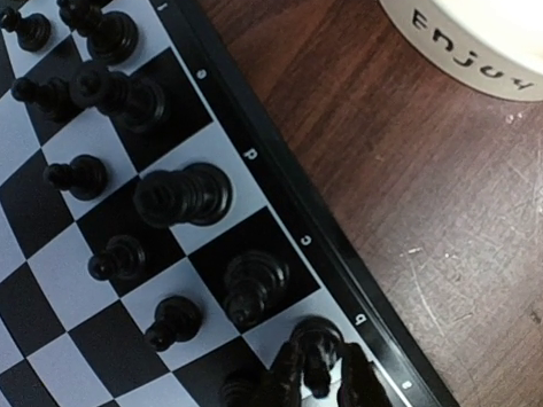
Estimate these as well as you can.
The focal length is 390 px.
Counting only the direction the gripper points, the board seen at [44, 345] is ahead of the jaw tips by 0.01 metres.
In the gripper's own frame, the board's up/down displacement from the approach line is 0.03 metres down.
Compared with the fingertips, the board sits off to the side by 0.11 metres left.
